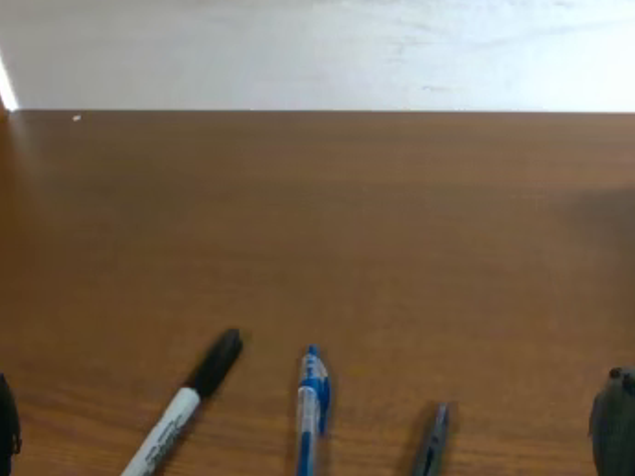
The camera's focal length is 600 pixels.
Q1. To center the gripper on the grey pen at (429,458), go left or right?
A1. right

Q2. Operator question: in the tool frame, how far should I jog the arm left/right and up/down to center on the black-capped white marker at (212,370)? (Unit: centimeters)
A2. left by 5.5, down by 15.5

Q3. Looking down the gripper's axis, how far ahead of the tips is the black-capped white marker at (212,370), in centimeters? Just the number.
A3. 17.4

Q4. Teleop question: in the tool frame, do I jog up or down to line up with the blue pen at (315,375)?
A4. down

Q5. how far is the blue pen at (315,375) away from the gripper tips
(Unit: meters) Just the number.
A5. 0.226

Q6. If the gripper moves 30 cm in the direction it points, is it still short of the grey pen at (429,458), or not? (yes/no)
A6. no

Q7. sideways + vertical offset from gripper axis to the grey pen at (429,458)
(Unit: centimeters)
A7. right by 5.2, down by 15.2

